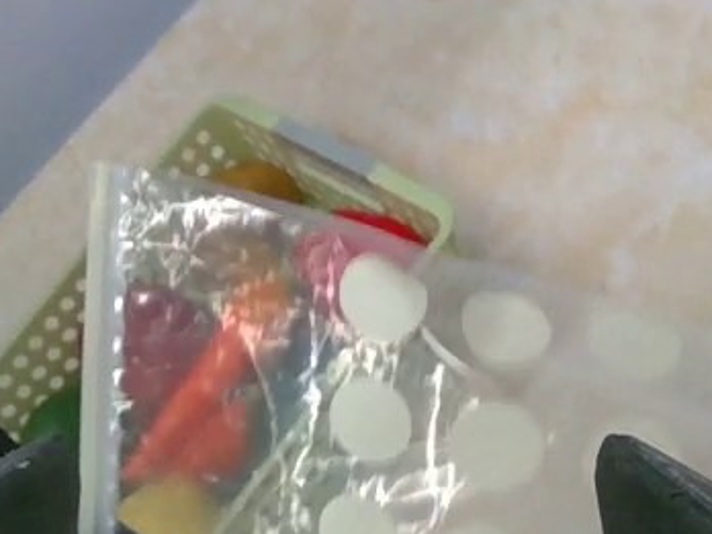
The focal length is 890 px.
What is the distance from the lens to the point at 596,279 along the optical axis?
480 millimetres

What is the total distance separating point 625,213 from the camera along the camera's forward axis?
49.2 centimetres

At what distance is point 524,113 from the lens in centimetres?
55.5

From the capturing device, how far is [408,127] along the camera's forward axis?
0.59m

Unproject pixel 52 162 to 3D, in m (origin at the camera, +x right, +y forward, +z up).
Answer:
(-0.251, 0.738, 0.085)

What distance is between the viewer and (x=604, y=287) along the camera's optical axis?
476 mm

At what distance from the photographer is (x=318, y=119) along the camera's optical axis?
629 millimetres

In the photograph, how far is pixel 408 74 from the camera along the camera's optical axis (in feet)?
2.02

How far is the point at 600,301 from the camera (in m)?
0.47

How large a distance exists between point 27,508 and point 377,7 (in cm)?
58.6

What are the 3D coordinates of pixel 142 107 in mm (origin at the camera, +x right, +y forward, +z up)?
(-171, 720, 127)

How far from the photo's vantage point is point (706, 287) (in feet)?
1.48

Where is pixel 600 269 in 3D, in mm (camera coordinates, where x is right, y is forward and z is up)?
(133, 482, -2)
